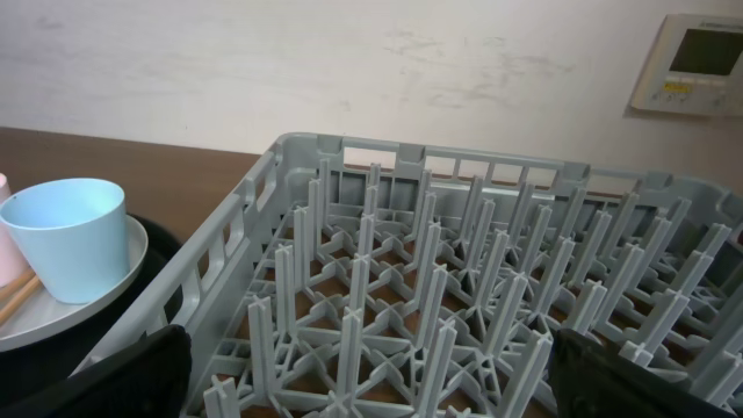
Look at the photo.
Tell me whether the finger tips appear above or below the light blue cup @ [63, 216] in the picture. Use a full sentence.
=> In the picture, the finger tips are below the light blue cup @ [63, 216].
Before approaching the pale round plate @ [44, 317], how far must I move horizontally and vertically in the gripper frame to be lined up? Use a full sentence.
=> Aligning the claw with the pale round plate @ [44, 317] in the end effector's frame takes 25.6 centimeters to the left and 12.9 centimeters down.
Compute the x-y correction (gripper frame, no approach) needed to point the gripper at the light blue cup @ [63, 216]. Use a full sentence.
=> The sideways and vertical offset from the gripper's axis to the light blue cup @ [63, 216] is 25.5 centimeters to the left and 6.4 centimeters down.
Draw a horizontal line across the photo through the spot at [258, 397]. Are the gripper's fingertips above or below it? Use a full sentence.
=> The gripper's fingertips appear above the spot at [258, 397] in the photo.
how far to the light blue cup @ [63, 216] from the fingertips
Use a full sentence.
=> The gap from the gripper tips to the light blue cup @ [63, 216] is around 33.3 centimeters.
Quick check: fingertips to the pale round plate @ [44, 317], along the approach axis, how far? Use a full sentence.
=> The axial distance from the jaws to the pale round plate @ [44, 317] is 15.7 centimeters.
